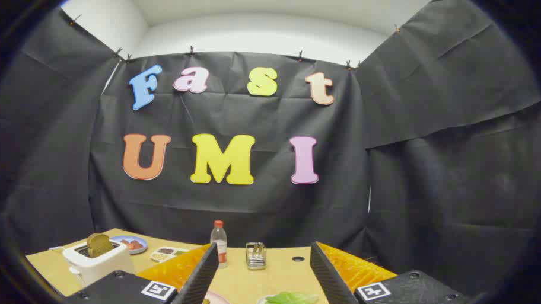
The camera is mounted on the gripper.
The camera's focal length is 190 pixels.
Prompt: What is the distance between the camera and pixel (300, 260), in meters? Leave out the unit.
Response: 0.696

Prompt: Between pixel (241, 158) and pixel (356, 70), which is further from where the shot was taken?
Response: pixel (356, 70)

Prompt: Taking 0.7 m as the threshold, is pixel (291, 301) beyond it from the camera? Yes or no?
Response: no

Prompt: What's the range from the camera to pixel (123, 124), in meters? Leave out the unit.
Response: 0.943

